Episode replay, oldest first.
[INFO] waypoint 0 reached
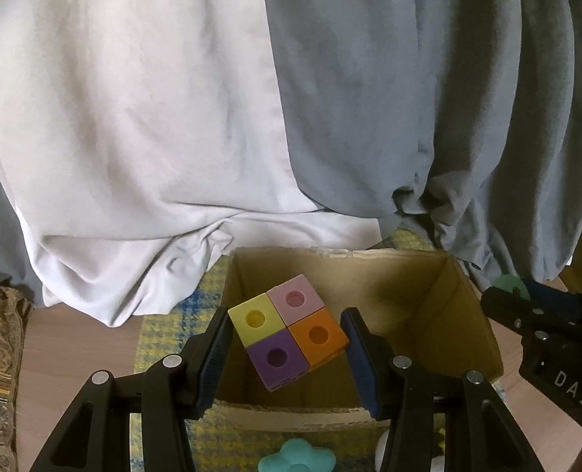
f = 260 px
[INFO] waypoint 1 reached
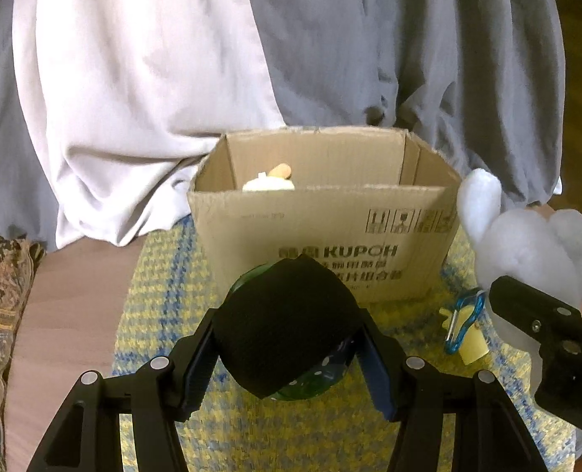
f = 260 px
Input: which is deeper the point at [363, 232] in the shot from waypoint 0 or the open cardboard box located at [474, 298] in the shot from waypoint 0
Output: The point at [363, 232] in the shot from waypoint 0 sits farther back.
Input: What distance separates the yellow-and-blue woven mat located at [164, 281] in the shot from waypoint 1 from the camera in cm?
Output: I'd estimate 31.6 cm.
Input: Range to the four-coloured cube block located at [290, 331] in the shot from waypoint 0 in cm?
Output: It's about 10.2 cm away.
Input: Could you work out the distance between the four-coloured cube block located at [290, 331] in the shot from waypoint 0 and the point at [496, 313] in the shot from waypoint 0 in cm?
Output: Best guess: 12.2 cm.
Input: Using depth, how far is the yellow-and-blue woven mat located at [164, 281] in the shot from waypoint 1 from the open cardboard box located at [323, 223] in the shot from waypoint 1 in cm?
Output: 24.1 cm or so.
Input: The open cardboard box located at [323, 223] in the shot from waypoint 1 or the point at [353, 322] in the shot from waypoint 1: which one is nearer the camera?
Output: Going with the point at [353, 322] in the shot from waypoint 1.
